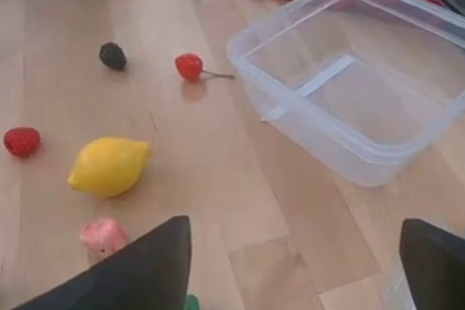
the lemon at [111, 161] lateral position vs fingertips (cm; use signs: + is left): 12
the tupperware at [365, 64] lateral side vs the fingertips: right
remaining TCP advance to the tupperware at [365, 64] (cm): 33
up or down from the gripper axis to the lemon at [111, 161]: down
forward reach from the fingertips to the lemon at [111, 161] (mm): 186
